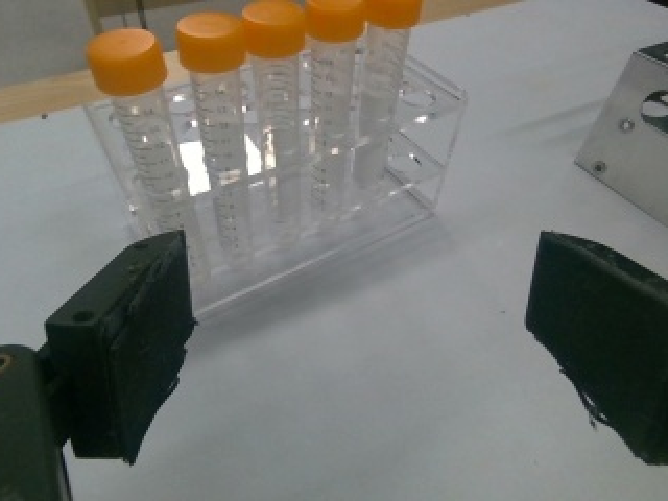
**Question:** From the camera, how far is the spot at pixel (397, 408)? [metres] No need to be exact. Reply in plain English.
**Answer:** The camera is 0.18 meters from the spot at pixel (397, 408).

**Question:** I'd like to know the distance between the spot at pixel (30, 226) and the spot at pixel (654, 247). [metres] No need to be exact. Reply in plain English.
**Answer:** Close to 0.34 meters.

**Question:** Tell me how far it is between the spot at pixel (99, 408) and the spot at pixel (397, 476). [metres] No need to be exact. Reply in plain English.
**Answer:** roughly 0.13 meters

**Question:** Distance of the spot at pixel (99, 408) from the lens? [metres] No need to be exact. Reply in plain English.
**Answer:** About 0.07 meters from the camera.

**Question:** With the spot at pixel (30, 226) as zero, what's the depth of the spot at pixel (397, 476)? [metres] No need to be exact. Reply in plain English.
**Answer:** My estimate is -0.08 meters.

